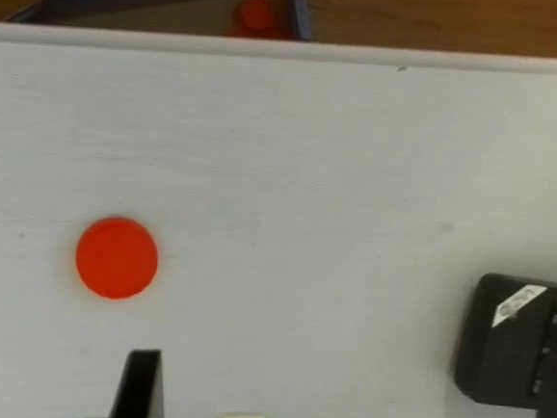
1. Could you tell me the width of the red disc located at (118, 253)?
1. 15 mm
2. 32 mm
2. 32 mm
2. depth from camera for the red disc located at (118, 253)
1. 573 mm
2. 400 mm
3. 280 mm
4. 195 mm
3. 280 mm
